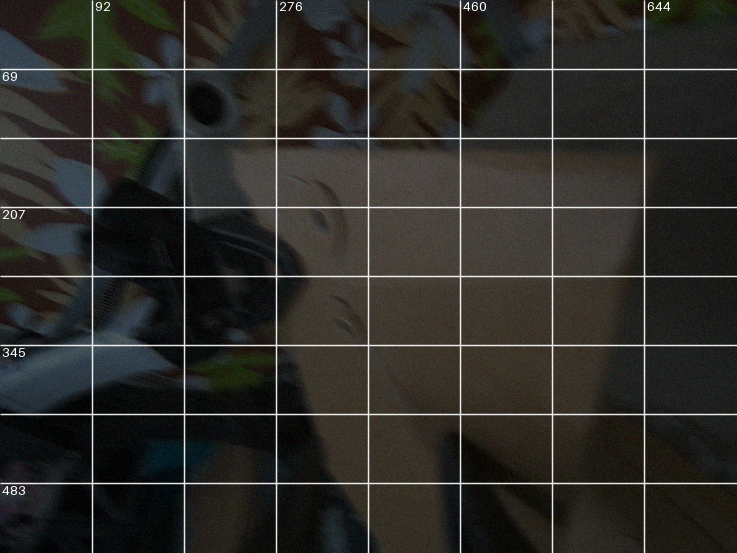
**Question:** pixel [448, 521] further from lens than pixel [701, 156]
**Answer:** No

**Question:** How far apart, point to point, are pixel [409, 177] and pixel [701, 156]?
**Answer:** ~437 mm

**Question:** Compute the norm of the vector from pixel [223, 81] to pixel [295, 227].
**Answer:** ~121 mm

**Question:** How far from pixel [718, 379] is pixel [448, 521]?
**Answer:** ~305 mm

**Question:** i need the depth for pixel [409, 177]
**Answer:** ~65 mm

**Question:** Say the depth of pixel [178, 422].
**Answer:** ~409 mm

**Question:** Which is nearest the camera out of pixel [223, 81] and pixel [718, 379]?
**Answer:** Pixel [223, 81]

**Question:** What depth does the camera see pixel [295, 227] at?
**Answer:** ~129 mm

